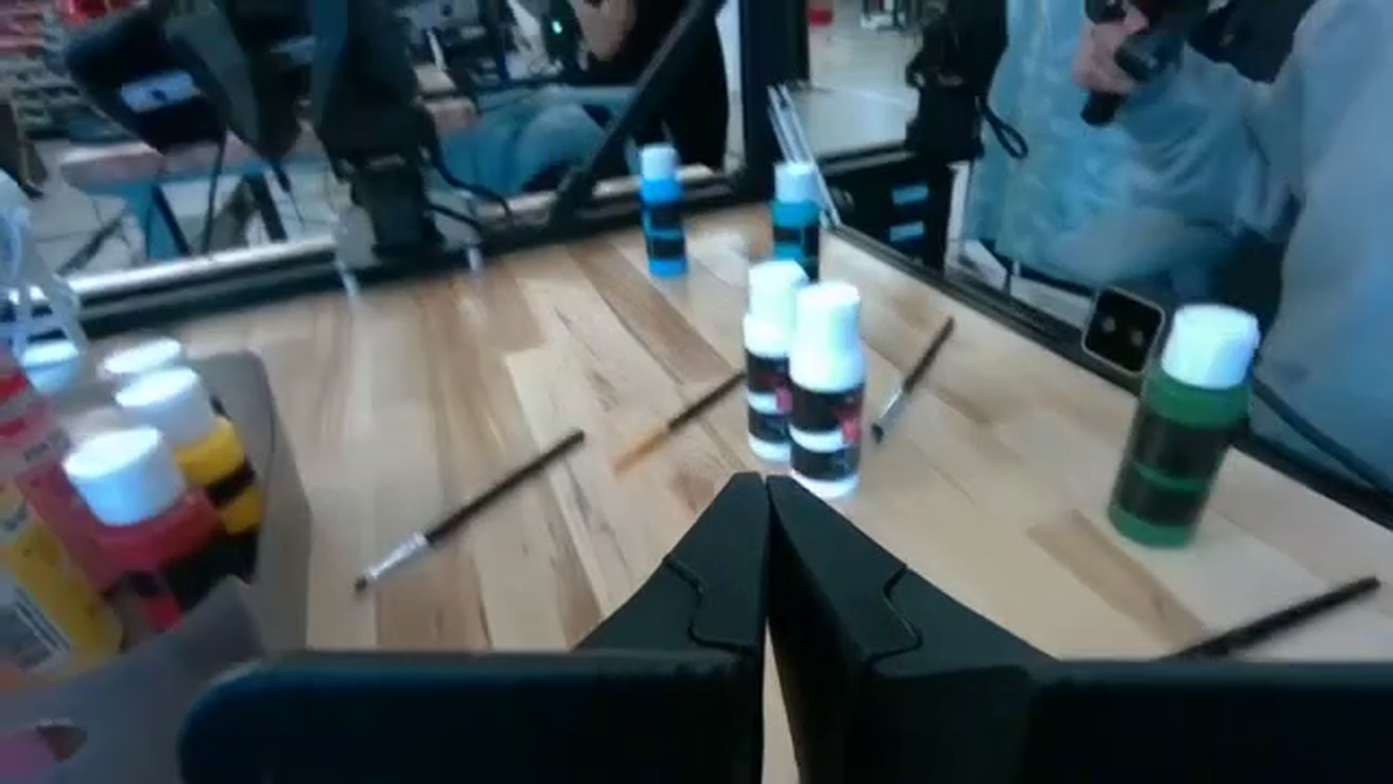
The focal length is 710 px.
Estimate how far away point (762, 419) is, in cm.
35.5
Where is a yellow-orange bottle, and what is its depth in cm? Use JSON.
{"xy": [162, 399], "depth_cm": 25.8}
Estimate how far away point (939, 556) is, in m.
0.302
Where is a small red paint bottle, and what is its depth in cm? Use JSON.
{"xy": [162, 530], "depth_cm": 23.2}
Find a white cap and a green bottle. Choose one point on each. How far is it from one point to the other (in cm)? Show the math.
White cap: pixel (1215, 336), depth ≈ 25.0 cm
Green bottle: pixel (1191, 406), depth ≈ 26.0 cm
Gap in the image plane ≈ 2.5 cm
Depth gap = 26.0 - 25.0 = 1.0 cm
Distance = √(gap in the image plane² + depth gap²) = √(2.5² + 1.0²) = 2.7 cm
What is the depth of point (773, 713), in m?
0.246
